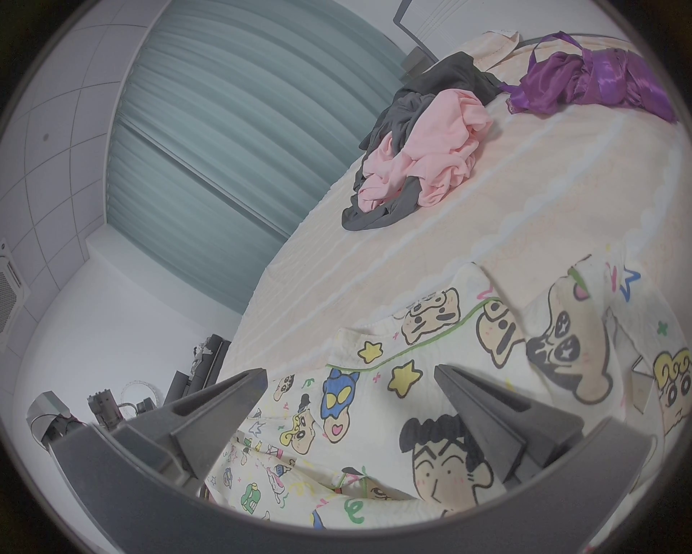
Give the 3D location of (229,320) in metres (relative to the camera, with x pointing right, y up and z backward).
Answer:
(-1.642, -0.615, -2.330)

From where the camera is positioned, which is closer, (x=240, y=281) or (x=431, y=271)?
(x=431, y=271)

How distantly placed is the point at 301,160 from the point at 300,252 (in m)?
0.999

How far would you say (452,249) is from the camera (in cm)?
15.4

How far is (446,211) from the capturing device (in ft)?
0.610

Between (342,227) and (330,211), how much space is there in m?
0.273

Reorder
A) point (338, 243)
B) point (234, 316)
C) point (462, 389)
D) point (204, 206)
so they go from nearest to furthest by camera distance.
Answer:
1. point (462, 389)
2. point (338, 243)
3. point (204, 206)
4. point (234, 316)

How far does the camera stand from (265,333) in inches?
19.20

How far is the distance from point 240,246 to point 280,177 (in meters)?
0.817

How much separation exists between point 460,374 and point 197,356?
2780mm

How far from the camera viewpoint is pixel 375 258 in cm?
25.0

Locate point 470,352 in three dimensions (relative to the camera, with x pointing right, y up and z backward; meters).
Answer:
(0.069, -0.042, -0.087)

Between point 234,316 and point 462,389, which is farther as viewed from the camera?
point 234,316

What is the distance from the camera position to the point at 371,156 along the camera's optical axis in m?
0.308

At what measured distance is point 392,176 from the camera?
9.70 inches

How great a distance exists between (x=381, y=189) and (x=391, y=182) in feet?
0.096

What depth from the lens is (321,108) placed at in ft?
3.409

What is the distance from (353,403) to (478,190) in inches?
8.98

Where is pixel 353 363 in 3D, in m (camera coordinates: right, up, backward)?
(0.007, -0.072, -0.147)

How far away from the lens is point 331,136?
46.09 inches

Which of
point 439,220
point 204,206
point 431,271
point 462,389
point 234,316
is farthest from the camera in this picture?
point 234,316

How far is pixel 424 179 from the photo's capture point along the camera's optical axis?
0.202m
